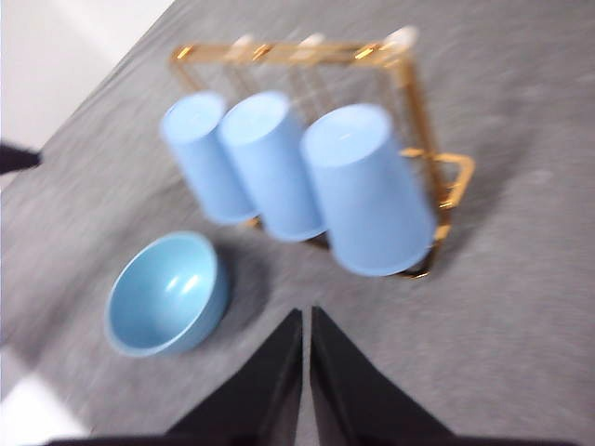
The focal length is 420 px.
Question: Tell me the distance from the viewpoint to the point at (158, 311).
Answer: ~0.424 meters

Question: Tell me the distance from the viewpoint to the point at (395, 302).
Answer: ~0.342 meters

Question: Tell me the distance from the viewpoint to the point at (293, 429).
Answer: ~0.102 meters

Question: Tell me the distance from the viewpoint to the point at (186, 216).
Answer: ~0.515 meters

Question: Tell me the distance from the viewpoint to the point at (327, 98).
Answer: ~0.519 meters

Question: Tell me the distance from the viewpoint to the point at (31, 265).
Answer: ~0.601 meters

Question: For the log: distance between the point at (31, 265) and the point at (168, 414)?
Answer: ~0.369 meters

